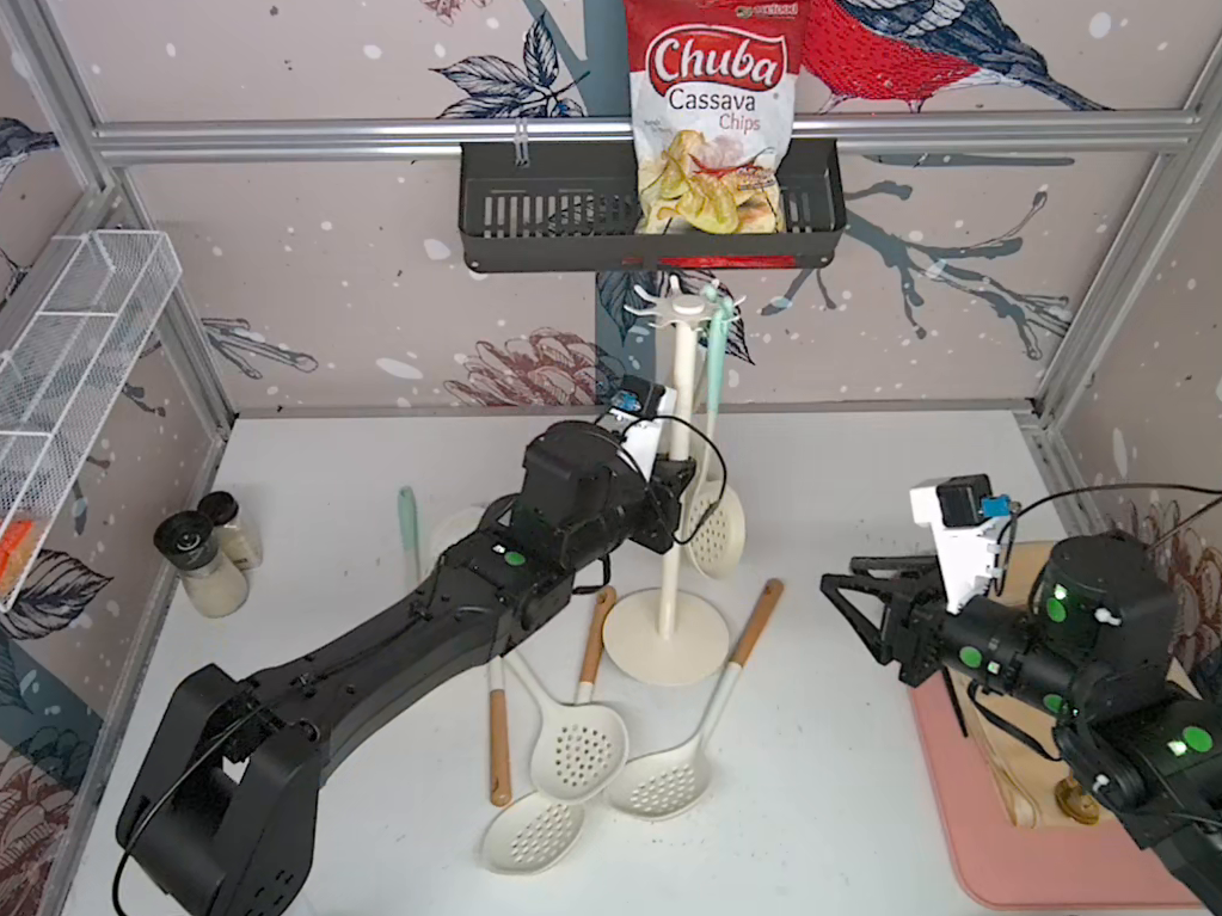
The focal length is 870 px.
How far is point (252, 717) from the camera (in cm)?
48.2
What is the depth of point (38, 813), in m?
0.874
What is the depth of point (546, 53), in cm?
91.7
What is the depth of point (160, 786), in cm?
47.0
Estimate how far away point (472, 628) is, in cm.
57.4
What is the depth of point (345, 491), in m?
1.145
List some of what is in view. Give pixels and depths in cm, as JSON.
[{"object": "black lid pepper shaker", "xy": [185, 539], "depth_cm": 95.7}, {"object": "cream skimmer round head", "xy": [540, 830], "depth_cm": 84.8}, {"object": "Chuba cassava chips bag", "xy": [716, 75], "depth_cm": 83.0}, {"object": "red orange packet", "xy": [0, 551], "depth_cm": 66.5}, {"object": "cream salt shaker", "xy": [240, 549], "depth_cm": 102.7}]
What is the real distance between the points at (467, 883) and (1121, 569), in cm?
63.6
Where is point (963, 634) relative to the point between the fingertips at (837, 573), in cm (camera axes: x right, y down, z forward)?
6.0, 3.2, -9.5
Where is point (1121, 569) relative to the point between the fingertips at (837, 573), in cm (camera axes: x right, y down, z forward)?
12.1, -2.1, -17.5
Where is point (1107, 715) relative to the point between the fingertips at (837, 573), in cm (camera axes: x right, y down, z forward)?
12.0, 7.0, -16.3
